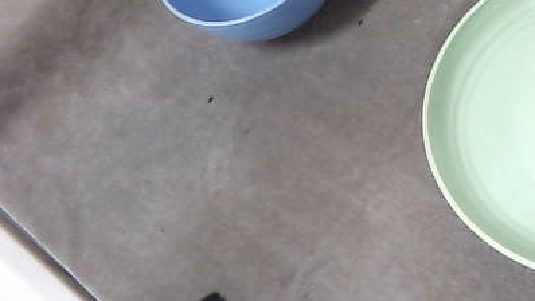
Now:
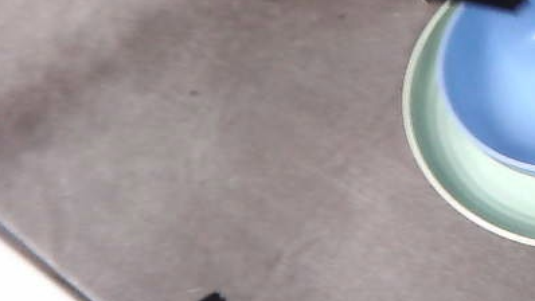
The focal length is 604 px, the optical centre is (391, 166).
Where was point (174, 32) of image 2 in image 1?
[191, 35]
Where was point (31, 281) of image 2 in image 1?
[49, 288]
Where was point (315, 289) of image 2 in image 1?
out of view
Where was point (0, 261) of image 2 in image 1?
[19, 267]
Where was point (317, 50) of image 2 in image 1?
[336, 57]
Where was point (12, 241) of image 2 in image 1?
[31, 246]
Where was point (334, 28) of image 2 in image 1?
[353, 34]
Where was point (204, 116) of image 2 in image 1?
[221, 123]
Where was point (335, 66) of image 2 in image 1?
[354, 74]
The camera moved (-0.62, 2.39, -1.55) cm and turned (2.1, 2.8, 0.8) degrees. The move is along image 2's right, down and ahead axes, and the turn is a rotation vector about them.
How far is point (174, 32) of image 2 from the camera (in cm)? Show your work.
In image 1: (191, 35)
Lens distortion: small
Corrected for the turn = (191, 35) rotated by (-2.1, -2.8, -0.8) degrees = (158, 59)
Shift in y = 59 - 32 = 27 px
Pixels from centre = 59 - 166 = -107 px
Depth = (focal length · move down - pixels from centre · move ahead) / shift = (604 · 2.39 - (-107) · (-1.55)) / 27 = (1443.56 - 165.85) / 27 = 1277.71 / 27 = 47.3 cm
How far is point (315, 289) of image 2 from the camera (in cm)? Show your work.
In image 1: out of view, so can't triangulate
Depth by eye ≈ 36.5 cm
